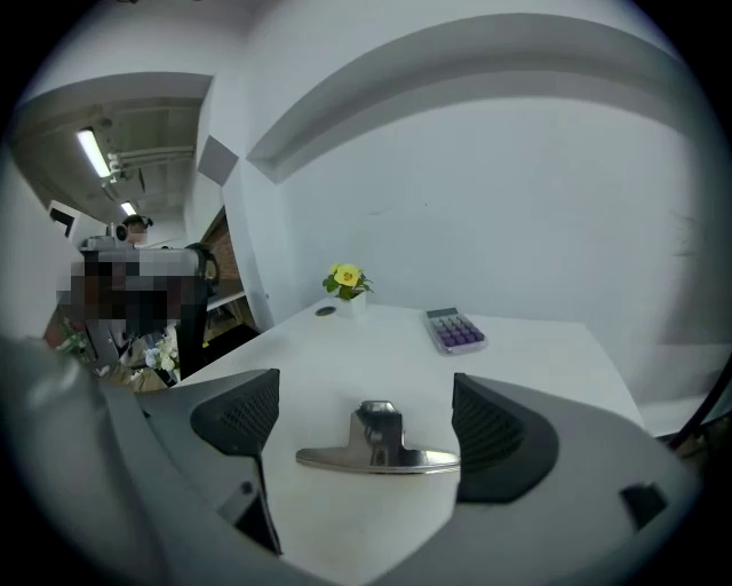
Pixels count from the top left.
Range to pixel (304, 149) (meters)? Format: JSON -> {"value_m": 0.619}
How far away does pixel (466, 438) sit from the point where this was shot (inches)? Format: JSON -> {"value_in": 2.3}
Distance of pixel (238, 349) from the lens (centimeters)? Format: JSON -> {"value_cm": 37.8}
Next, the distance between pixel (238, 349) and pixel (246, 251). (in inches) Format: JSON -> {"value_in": 26.3}
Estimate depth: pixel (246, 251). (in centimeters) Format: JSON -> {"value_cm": 82.4}
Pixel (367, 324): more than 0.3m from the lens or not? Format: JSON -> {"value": true}
